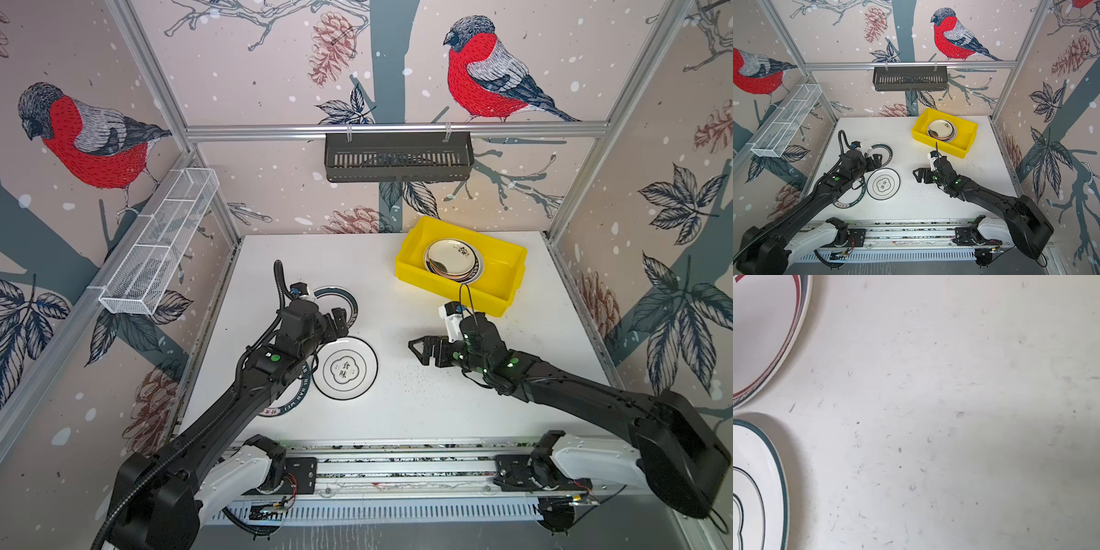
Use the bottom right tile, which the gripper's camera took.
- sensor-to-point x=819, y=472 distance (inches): 9.9
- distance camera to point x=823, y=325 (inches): 11.8
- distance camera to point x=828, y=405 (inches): 10.6
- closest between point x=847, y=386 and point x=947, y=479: point x=947, y=479
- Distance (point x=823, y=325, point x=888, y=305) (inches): 2.4
